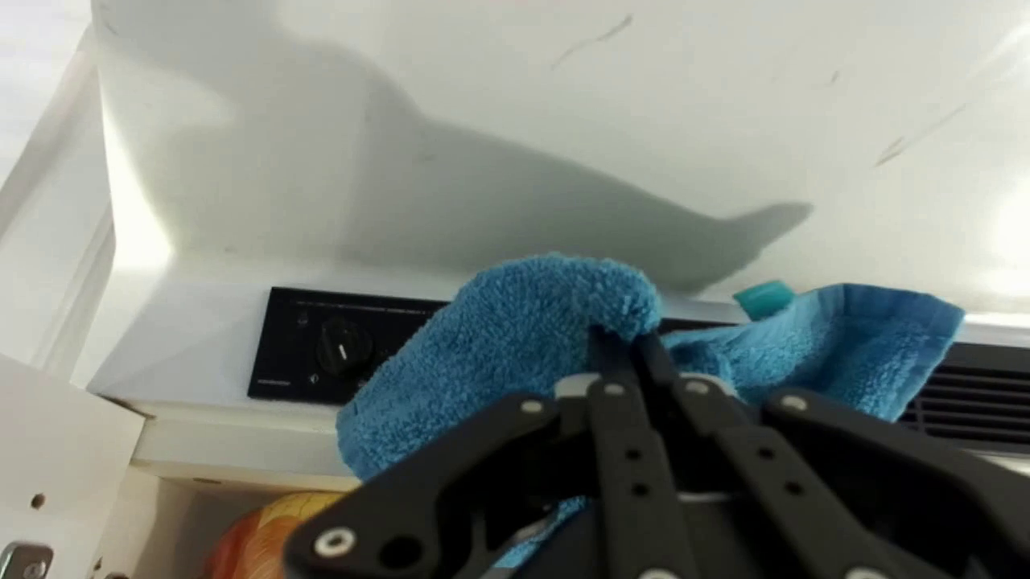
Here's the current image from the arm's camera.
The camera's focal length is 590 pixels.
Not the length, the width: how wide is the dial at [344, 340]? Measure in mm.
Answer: 24 millimeters.
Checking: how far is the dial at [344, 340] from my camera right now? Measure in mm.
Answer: 259 millimeters.
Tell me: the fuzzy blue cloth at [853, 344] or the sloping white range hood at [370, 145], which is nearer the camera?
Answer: The fuzzy blue cloth.
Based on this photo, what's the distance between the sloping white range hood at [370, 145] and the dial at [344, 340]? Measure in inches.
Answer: 3.4 inches.
